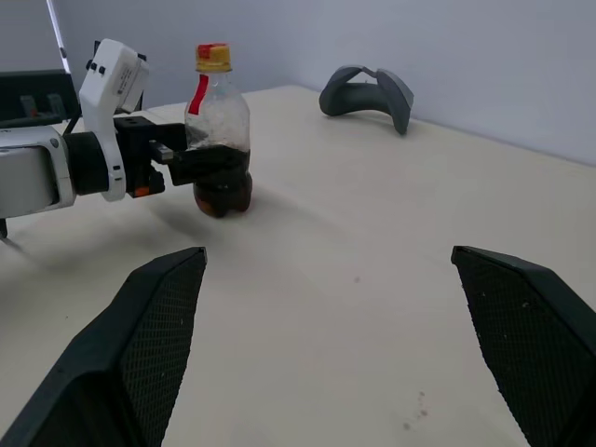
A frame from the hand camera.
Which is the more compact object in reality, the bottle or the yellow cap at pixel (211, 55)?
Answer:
The yellow cap
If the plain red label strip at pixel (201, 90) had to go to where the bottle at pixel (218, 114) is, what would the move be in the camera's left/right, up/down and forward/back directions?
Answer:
1.4 cm right / 1.9 cm down / 0.5 cm forward
